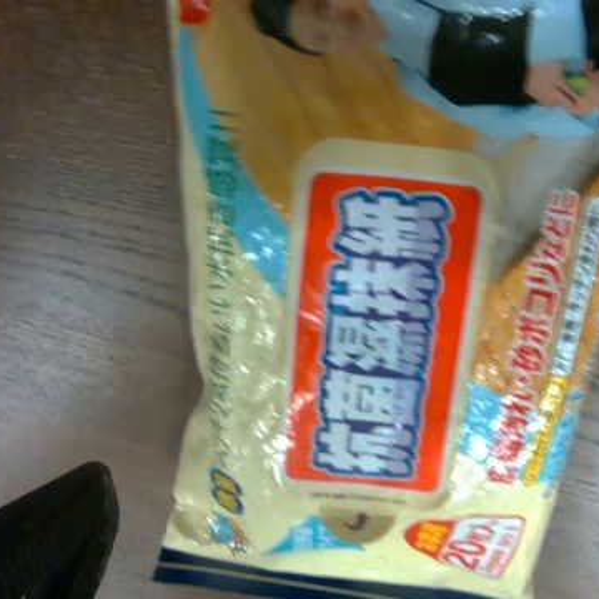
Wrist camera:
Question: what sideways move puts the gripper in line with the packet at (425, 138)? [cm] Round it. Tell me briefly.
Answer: Looks like 1 cm right.

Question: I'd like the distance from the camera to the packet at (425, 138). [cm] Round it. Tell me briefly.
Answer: About 12 cm from the camera.

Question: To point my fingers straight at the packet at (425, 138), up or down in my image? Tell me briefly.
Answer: Looks like up.

